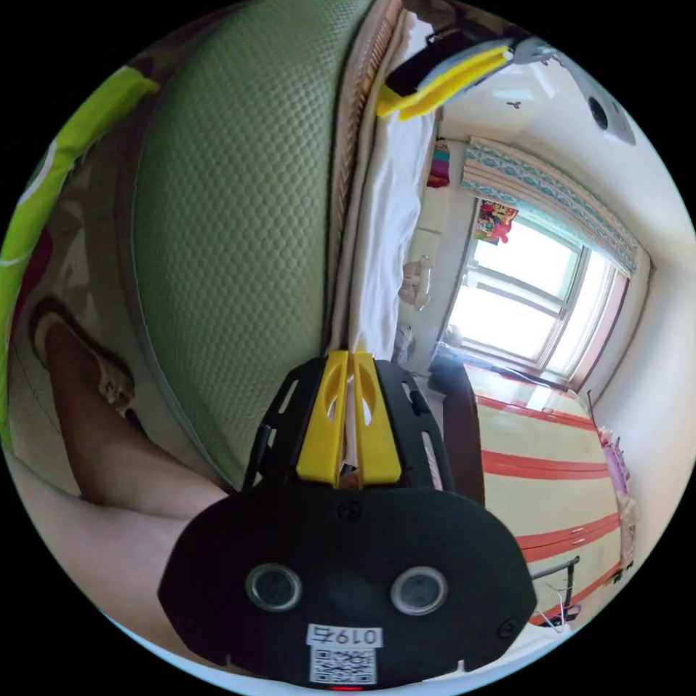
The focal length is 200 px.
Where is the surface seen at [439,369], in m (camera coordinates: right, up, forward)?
(1.073, -0.243, 2.243)

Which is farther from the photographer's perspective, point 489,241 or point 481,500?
point 489,241

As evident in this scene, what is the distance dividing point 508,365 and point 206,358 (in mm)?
3367

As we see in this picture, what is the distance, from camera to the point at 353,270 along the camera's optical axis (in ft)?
0.635

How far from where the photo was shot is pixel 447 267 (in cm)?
202.7

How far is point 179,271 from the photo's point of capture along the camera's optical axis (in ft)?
0.400

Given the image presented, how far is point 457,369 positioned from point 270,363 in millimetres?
2298

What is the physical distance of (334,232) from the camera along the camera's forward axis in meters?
0.170

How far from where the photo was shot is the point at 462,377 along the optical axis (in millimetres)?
1895

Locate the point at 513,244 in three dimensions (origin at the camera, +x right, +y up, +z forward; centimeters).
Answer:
(202.9, 128.4, 181.8)

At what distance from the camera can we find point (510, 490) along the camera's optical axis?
0.799m

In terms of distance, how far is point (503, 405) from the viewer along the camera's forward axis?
4.691 feet

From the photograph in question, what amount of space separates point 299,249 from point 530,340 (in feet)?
11.586

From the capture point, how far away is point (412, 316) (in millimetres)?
2380

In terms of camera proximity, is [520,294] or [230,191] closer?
[230,191]

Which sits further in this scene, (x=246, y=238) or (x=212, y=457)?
(x=212, y=457)

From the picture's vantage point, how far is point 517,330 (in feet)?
7.641

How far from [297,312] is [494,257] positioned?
279.5 cm

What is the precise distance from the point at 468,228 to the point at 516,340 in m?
1.801

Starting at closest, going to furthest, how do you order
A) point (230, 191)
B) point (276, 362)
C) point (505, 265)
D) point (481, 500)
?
point (230, 191) → point (276, 362) → point (481, 500) → point (505, 265)

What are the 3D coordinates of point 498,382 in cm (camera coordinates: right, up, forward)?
(156.5, -35.6, 176.1)

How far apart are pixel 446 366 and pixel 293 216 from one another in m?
2.362

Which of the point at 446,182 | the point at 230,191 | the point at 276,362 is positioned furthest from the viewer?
the point at 446,182
